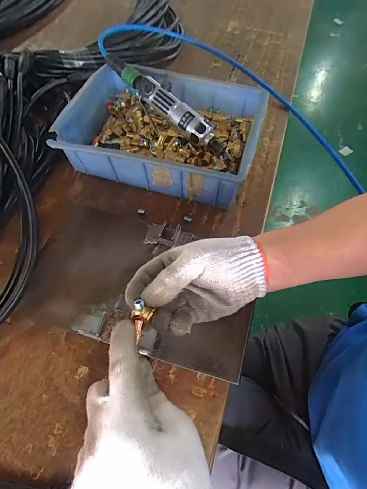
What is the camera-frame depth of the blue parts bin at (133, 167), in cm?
46.6
